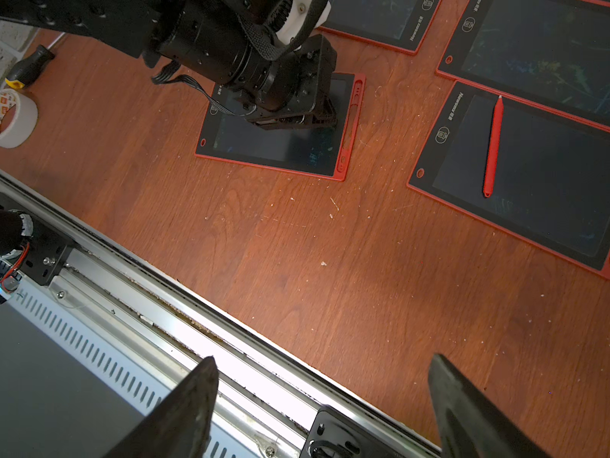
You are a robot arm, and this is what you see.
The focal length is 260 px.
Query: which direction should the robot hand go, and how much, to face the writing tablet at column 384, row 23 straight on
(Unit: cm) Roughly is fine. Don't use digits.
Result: right by seven centimetres, up by sixteen centimetres
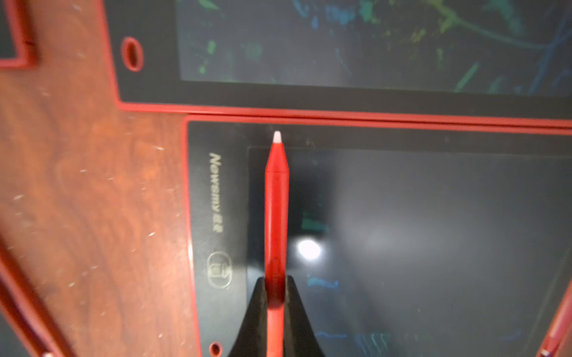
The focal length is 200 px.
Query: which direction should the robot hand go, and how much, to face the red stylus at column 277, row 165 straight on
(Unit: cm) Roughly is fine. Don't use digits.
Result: left by zero centimetres, up by six centimetres
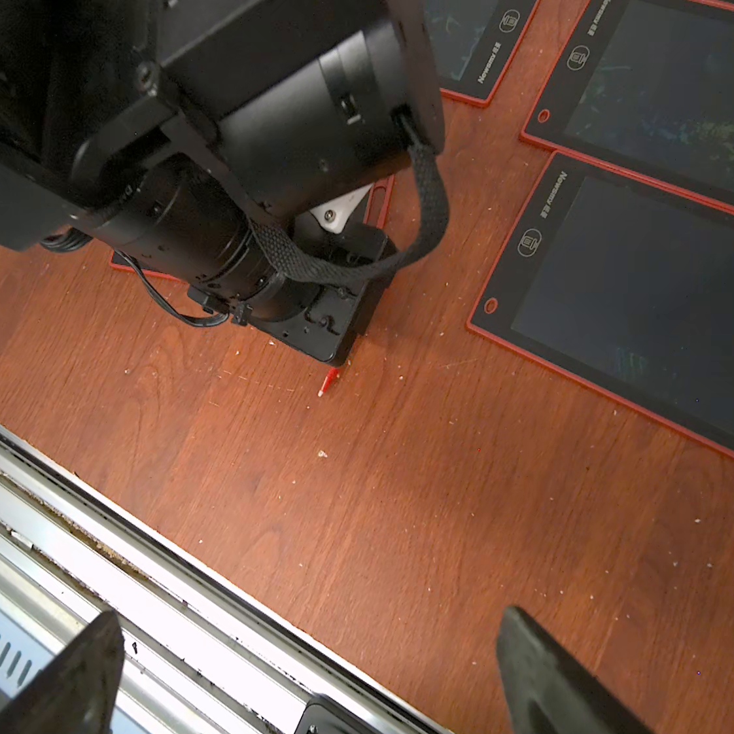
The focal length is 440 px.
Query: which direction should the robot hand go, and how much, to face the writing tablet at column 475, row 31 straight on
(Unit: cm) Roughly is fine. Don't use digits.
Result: right by twelve centimetres, up by seventeen centimetres
